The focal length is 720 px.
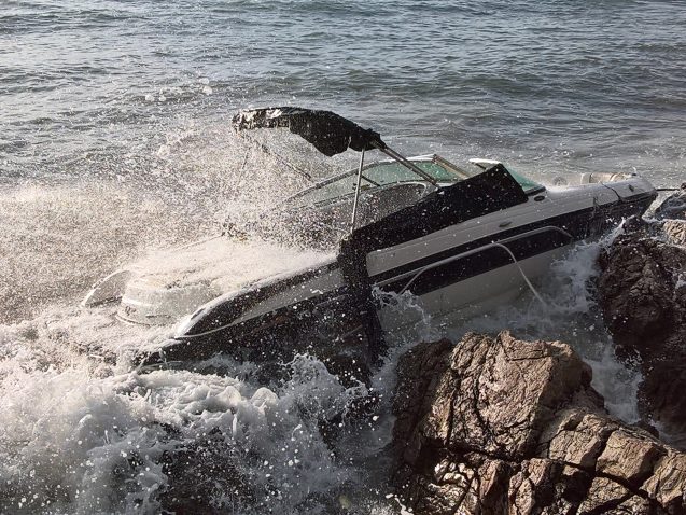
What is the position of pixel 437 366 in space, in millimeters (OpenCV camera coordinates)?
(746, 861, 5666)

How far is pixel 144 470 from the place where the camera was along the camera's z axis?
4.93 m

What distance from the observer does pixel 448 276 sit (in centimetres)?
663

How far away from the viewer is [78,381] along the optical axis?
5348mm

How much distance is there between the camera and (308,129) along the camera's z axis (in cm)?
611

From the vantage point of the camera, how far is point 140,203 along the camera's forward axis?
1063cm

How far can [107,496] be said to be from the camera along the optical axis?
483cm

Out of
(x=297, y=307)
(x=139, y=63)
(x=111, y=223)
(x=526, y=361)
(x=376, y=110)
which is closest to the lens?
(x=526, y=361)

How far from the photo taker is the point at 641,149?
12807 millimetres

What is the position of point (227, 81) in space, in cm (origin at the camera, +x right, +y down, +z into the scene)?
(-266, -407, 1656)

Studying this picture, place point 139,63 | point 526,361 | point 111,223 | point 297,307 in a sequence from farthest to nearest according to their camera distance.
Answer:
point 139,63 > point 111,223 > point 297,307 > point 526,361

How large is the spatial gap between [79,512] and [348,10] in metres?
20.5

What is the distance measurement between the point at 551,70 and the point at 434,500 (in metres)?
14.2

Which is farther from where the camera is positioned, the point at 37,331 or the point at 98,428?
the point at 37,331

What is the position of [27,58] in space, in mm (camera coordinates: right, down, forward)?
(-7754, -4883, 17548)

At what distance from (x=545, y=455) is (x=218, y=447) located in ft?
7.51

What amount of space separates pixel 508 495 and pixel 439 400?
1.01 meters

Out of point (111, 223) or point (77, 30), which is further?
point (77, 30)

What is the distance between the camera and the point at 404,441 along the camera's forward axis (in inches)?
212

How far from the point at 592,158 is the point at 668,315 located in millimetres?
6589

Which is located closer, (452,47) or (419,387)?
(419,387)

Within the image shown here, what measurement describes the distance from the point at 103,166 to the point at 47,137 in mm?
1955

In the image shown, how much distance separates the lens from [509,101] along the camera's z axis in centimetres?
1533
